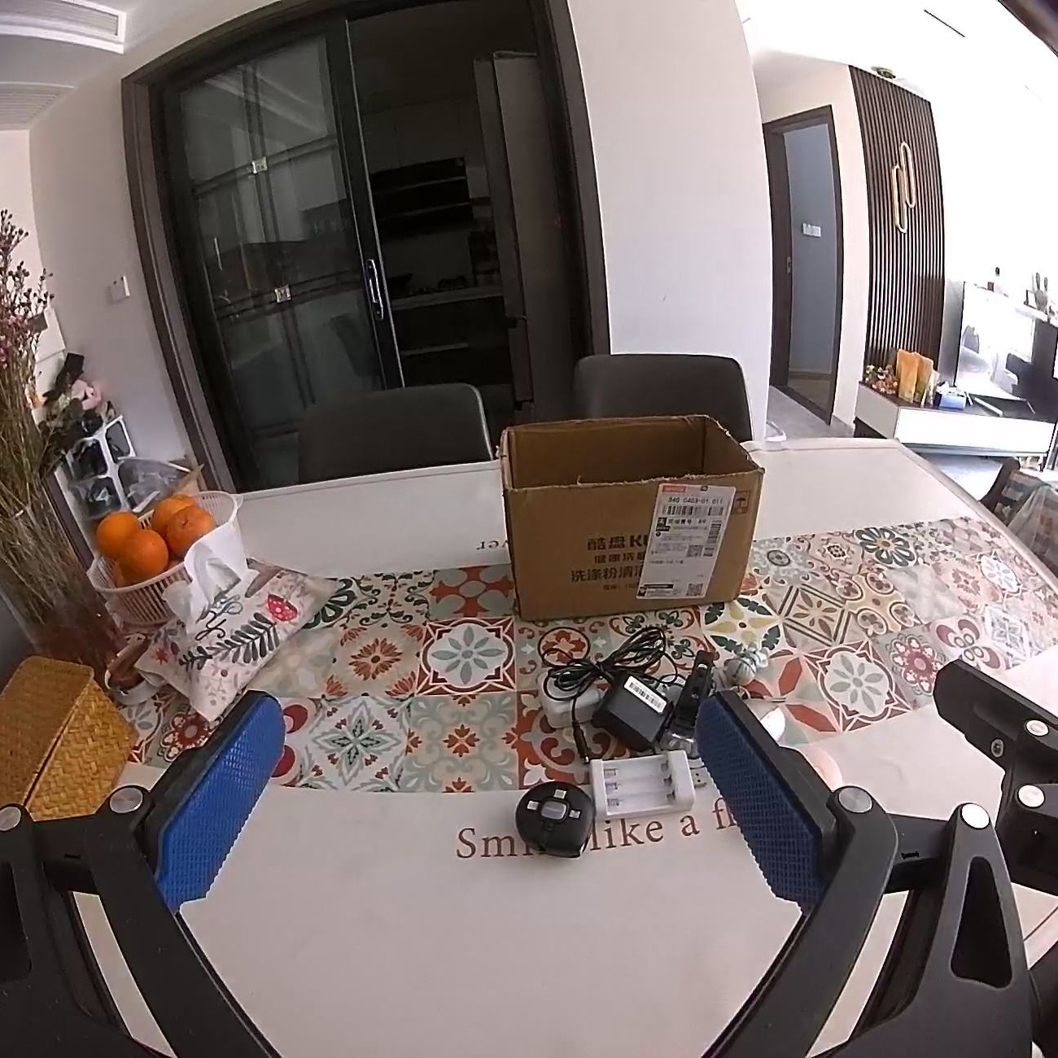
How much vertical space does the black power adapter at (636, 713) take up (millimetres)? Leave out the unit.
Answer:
44
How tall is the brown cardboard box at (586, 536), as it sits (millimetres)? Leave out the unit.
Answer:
157
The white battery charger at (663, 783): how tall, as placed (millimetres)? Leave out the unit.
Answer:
17
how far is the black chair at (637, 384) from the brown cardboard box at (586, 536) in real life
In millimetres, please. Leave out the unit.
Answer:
655
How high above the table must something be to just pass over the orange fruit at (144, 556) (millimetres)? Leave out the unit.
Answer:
123
